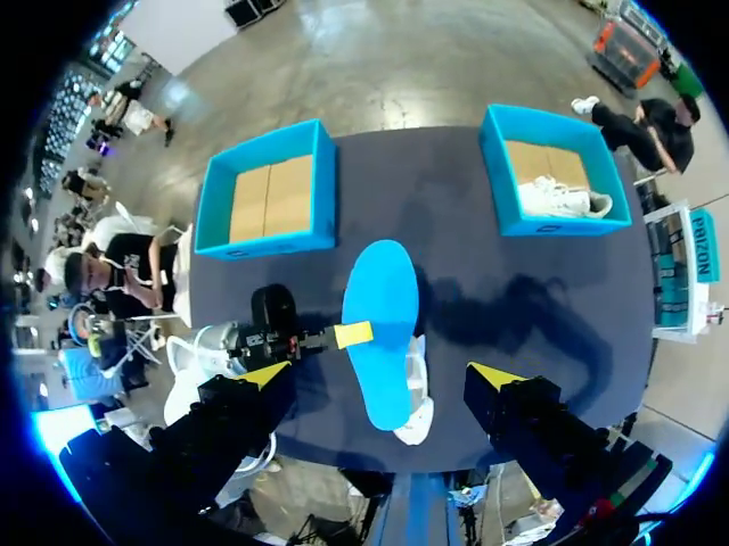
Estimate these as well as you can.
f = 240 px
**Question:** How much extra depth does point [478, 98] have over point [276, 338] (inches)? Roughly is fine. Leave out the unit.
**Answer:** 43

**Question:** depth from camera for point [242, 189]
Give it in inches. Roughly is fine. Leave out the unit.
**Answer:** 25

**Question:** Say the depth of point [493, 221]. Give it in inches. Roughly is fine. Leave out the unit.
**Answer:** 21

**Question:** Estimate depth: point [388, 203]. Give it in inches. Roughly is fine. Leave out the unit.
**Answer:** 22

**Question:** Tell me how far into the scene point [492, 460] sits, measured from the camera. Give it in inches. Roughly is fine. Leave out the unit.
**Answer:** 19

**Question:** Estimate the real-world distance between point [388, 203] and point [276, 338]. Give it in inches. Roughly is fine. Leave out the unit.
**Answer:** 17

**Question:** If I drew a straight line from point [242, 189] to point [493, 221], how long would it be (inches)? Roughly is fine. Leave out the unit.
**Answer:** 29

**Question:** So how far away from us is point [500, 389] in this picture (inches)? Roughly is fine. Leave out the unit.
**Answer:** 3

